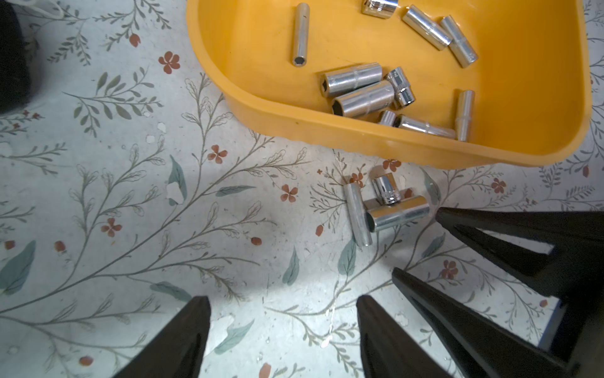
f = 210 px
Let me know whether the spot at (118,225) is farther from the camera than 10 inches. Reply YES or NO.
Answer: NO
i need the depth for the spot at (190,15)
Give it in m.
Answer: 0.11
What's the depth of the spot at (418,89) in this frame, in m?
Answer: 0.19
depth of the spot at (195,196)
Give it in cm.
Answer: 16
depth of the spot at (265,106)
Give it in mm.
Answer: 107
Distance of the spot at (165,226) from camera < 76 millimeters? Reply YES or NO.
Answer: NO
